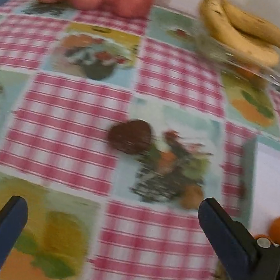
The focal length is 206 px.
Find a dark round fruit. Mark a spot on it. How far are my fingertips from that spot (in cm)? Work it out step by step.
Where the fingertips would meet: at (110, 190), depth ≈ 13.1 cm
Dark round fruit: at (131, 136), depth ≈ 19.2 cm
Ahead = object depth - fingertip depth = 19.2 - 13.1 = 6.1 cm
Right of the fingertips ≈ 1.9 cm
Down from the fingertips ≈ -3.6 cm
Straight-line distance = √(ahead² + right² + down²) = √(6.1² + 1.9² + (-3.6)²) = 7.3 cm
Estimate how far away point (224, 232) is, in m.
0.074
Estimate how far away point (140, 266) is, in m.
0.163
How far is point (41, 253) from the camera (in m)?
0.159
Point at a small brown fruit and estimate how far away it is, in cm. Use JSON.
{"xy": [191, 196], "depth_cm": 19.7}
